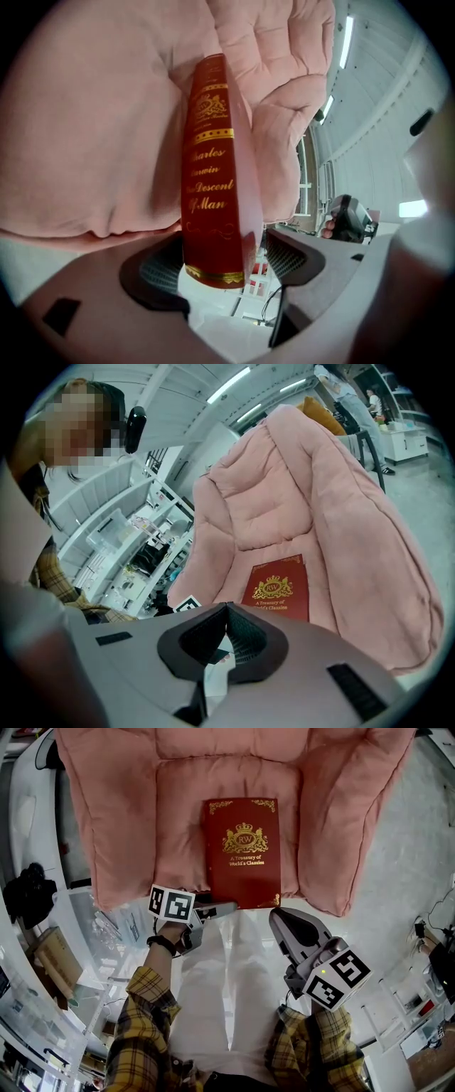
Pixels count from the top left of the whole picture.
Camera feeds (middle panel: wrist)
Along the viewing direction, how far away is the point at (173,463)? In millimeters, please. About 3121 millimeters from the camera.
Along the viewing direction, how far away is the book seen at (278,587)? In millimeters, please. About 245 millimeters from the camera.
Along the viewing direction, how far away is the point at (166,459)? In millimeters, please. About 3016 millimeters from the camera.
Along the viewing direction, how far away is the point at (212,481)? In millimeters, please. About 543 millimeters from the camera.
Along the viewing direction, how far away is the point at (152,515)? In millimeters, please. About 976 millimeters from the camera.
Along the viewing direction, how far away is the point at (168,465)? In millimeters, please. About 3176 millimeters from the camera.
